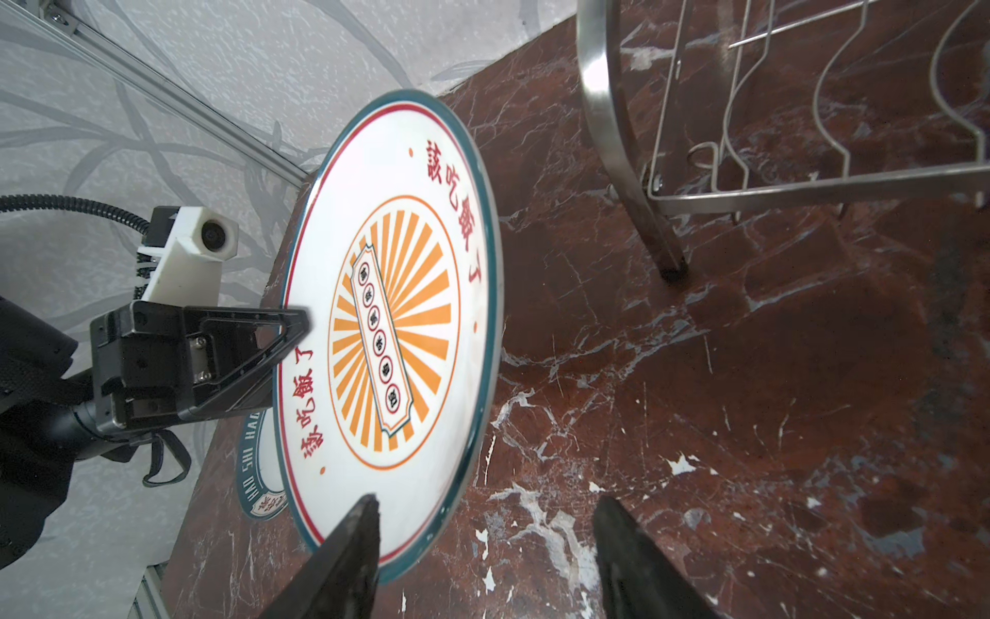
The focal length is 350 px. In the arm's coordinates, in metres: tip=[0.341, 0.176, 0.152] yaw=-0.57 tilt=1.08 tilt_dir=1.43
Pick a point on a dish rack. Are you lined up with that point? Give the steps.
Dish rack: pixel (637, 175)
Going straight down, the gripper lands at: (633, 504)
Gap right in the picture ≈ 0.053 m
Gap up in the picture ≈ 0.121 m
Picture right, in the arm's axes = (cos(yaw), sin(yaw)) = (cos(-0.57), sin(-0.57)) = (0.842, -0.540)
Picture up, in the arm's axes = (-sin(yaw), cos(yaw)) = (0.540, 0.842)
Move = gap right × picture right + gap up × picture up = 0.053 × (0.842, -0.540) + 0.121 × (0.540, 0.842) = (0.110, 0.073) m
New position = tip + move = (0.341, 0.176) + (0.110, 0.073) = (0.451, 0.249) m
Distance to move = √(0.110² + 0.073²) = 0.132 m
Lined up (within 0.02 m)? 0.132 ≥ 0.02, so no
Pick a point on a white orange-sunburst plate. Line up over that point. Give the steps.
White orange-sunburst plate: pixel (386, 379)
Going straight down, the gripper lands at: (633, 504)
Gap right in the picture ≈ -0.067 m
Gap up in the picture ≈ 0.050 m
Picture right, in the arm's axes = (cos(yaw), sin(yaw)) = (cos(-0.57), sin(-0.57)) = (0.842, -0.540)
Picture up, in the arm's axes = (-sin(yaw), cos(yaw)) = (0.540, 0.842)
Move = gap right × picture right + gap up × picture up = -0.067 × (0.842, -0.540) + 0.050 × (0.540, 0.842) = (-0.029, 0.078) m
New position = tip + move = (0.341, 0.176) + (-0.029, 0.078) = (0.312, 0.254) m
Distance to move = √((-0.029)² + 0.078²) = 0.083 m
Lined up already (within 0.02 m)? 0.083 ≥ 0.02, so no
